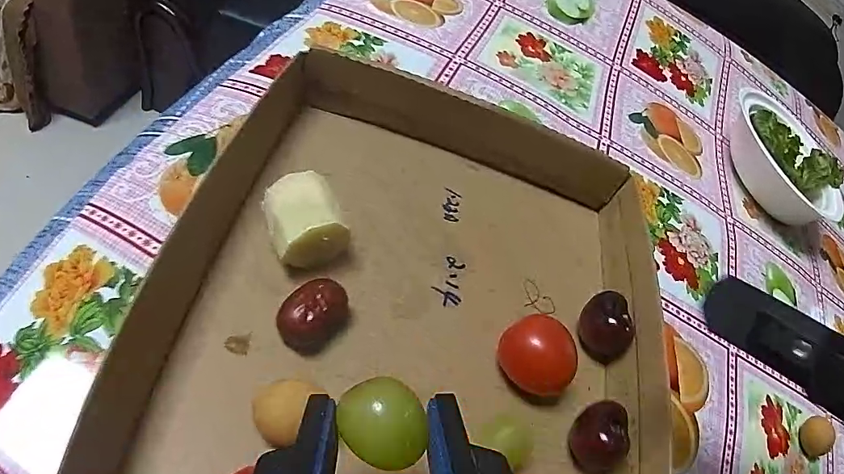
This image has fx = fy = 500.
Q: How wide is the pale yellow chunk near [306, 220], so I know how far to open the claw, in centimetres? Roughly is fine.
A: Roughly 3 centimetres
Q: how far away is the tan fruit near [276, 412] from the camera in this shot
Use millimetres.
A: Roughly 160 millimetres
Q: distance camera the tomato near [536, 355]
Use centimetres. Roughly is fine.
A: Roughly 19 centimetres
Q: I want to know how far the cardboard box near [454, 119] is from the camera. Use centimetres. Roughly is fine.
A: Roughly 26 centimetres
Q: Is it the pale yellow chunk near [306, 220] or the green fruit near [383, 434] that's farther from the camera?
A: The pale yellow chunk
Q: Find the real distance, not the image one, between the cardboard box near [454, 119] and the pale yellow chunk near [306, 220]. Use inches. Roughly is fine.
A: Roughly 5 inches
